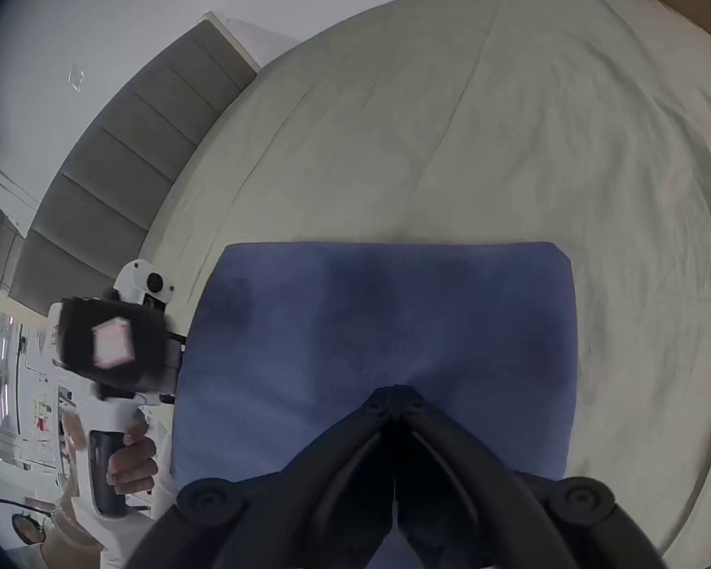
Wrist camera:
Operator: i need the depth for pixel (302,199)
(in cm) No need to be exact. Don't use digits.
Robot: twenty-four centimetres
Operator: In terms of distance from the camera, by what margin does pixel (320,153) exceed pixel (596,115) (cm)? No need to be exact. Don't use digits.
Robot: fourteen centimetres
Operator: Is pixel (246,229) nearer to the point the photo was taken from than pixel (346,254)?
Robot: no
